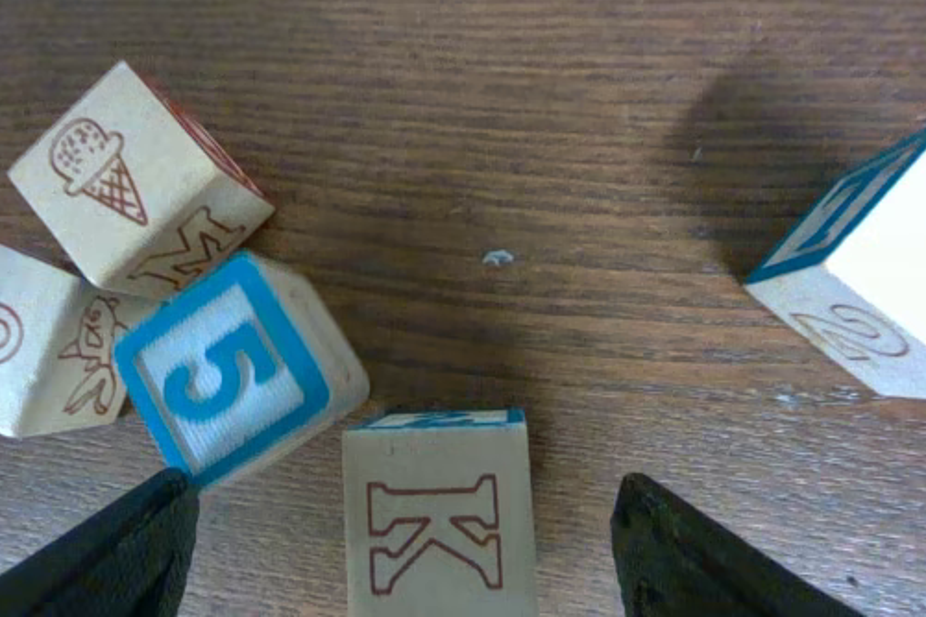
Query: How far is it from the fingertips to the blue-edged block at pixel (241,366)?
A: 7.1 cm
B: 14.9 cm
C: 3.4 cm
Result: C: 3.4 cm
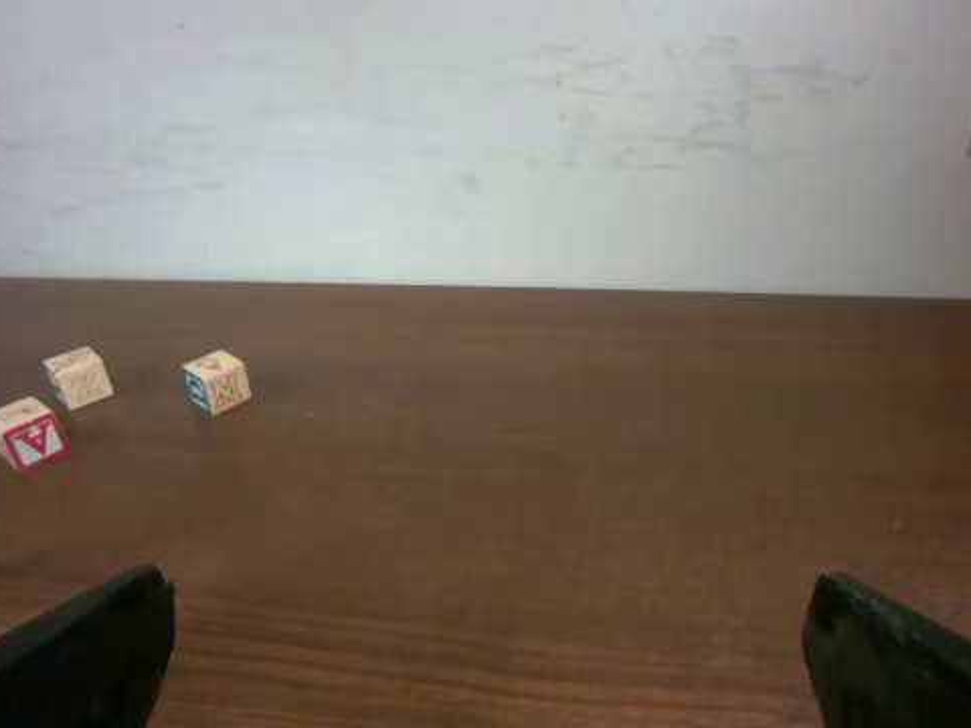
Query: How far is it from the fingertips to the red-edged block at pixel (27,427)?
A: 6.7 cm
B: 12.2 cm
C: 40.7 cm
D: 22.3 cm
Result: C: 40.7 cm
